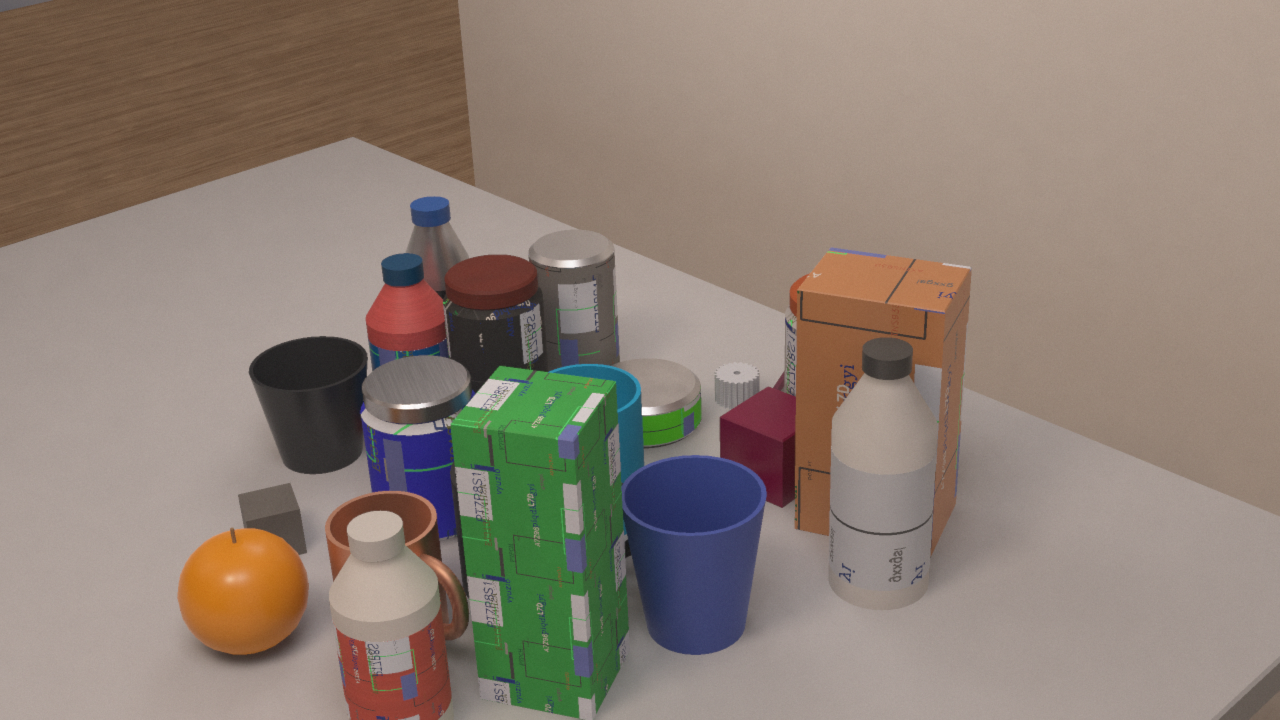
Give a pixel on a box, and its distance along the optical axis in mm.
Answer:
[544,538], 861 mm

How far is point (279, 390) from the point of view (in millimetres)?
1119

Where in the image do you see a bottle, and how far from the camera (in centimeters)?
[389, 627], 85.3 centimeters

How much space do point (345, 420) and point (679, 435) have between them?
0.245 meters

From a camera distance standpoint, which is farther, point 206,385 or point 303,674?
point 206,385

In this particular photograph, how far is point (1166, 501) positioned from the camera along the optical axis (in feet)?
3.576

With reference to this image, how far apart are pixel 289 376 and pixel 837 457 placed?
0.448 meters

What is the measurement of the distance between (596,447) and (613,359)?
38.3cm

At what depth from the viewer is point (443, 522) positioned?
106.9 centimetres

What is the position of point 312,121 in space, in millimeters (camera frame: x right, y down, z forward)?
(-855, -623, 4126)

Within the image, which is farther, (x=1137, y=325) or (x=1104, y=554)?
(x=1137, y=325)

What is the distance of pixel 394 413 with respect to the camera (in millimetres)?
1031

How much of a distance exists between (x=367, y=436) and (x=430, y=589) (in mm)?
212

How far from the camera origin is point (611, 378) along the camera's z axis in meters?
1.091

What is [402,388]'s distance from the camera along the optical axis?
3.439 ft

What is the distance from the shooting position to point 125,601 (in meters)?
1.034

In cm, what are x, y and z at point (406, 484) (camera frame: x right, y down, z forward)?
(-15.5, 8.3, 105.2)

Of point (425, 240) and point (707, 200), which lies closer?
point (425, 240)

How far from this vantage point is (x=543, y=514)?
853 millimetres
